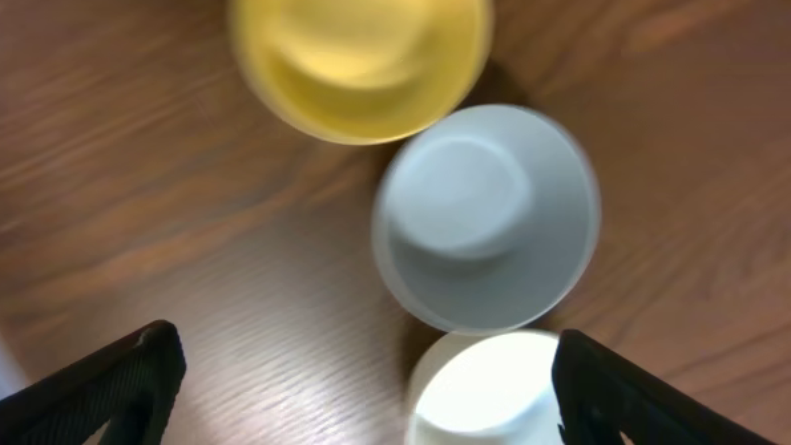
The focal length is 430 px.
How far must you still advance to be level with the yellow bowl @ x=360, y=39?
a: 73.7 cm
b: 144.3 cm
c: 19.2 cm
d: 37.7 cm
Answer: c
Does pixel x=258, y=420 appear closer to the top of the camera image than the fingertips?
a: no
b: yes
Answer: a
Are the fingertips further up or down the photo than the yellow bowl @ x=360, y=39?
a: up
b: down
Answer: b
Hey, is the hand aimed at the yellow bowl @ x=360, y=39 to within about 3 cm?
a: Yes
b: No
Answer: b
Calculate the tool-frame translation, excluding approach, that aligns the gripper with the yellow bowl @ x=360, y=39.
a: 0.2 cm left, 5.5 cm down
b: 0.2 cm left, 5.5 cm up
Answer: b
